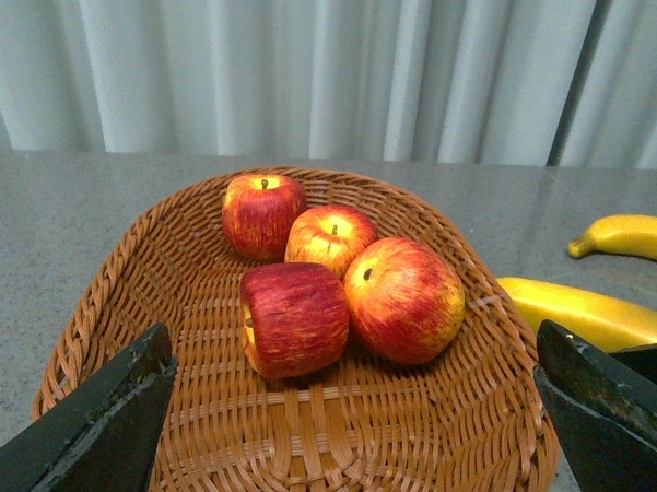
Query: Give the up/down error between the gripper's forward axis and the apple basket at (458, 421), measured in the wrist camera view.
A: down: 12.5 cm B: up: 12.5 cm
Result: A
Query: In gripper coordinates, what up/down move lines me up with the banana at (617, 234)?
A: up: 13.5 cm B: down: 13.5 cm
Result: B
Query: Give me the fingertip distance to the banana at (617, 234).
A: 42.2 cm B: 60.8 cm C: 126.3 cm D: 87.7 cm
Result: A
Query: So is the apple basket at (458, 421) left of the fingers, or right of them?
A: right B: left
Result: A
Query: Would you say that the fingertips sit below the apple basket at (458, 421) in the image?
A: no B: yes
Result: A
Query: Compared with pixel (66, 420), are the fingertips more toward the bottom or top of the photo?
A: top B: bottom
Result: A
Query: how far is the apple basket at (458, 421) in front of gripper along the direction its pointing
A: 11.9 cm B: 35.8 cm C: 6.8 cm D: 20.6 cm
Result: C
